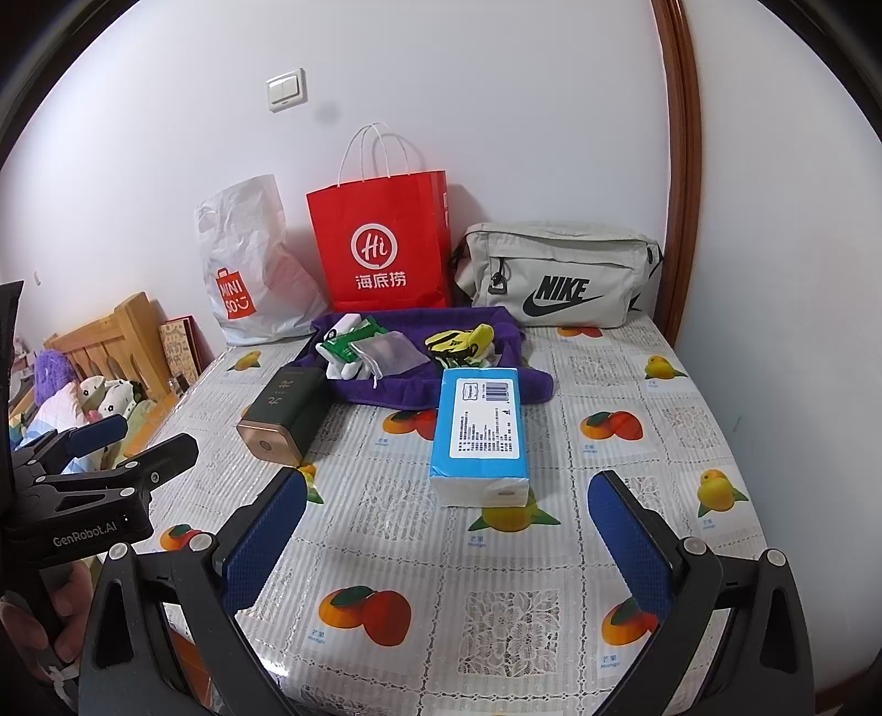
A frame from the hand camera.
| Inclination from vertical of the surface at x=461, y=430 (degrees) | 89 |
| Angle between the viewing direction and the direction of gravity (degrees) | 57 |
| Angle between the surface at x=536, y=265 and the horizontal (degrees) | 64 |
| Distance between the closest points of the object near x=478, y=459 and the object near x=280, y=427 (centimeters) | 15.4 |
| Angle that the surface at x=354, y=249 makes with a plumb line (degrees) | 0 |
